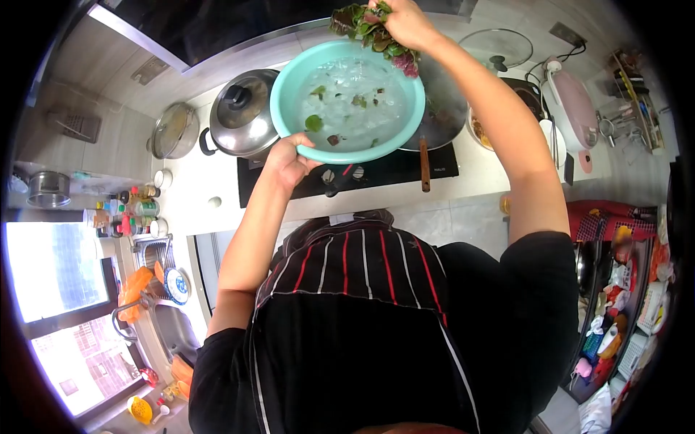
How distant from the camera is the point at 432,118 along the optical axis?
550 mm

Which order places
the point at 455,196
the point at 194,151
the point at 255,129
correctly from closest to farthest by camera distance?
1. the point at 255,129
2. the point at 455,196
3. the point at 194,151

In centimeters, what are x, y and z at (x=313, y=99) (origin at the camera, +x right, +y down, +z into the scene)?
(-7.4, -25.7, 45.1)

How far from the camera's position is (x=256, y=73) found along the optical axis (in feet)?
1.61

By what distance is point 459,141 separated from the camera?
662 mm

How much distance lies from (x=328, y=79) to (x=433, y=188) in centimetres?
46.9

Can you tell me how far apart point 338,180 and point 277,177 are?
20.8cm

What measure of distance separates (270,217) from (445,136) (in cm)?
49.2

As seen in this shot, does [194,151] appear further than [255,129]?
Yes

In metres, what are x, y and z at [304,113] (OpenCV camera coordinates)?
(-0.091, -0.221, 0.450)

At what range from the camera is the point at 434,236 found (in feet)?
4.80

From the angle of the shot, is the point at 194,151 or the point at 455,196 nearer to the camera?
the point at 455,196

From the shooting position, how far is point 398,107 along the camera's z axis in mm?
401

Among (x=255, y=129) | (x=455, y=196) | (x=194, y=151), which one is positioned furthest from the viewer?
(x=194, y=151)

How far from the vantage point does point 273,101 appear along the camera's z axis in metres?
0.37

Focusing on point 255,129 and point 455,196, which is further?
point 455,196

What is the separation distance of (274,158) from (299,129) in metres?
0.14

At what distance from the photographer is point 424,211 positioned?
54.03 inches

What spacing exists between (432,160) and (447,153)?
60 millimetres

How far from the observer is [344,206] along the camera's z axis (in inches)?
28.83

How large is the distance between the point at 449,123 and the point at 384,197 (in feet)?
1.04

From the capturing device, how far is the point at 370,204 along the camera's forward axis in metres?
0.73

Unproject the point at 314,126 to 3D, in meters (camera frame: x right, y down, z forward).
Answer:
(-0.066, -0.181, 0.436)
